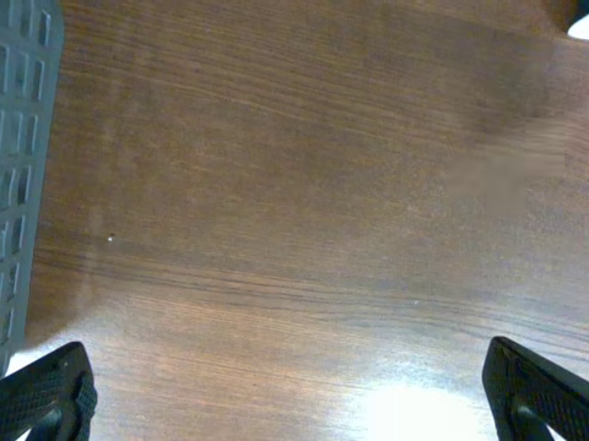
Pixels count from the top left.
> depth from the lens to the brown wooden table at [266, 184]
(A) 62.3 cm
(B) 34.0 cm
(B)
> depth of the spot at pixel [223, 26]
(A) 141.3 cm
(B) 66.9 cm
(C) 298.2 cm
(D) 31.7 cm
(D)
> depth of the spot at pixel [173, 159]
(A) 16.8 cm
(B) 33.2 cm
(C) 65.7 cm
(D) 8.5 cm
(B)
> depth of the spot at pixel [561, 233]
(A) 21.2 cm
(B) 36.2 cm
(B)
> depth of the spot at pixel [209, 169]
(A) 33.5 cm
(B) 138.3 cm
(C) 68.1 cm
(A)
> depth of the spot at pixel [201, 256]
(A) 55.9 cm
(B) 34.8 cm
(B)
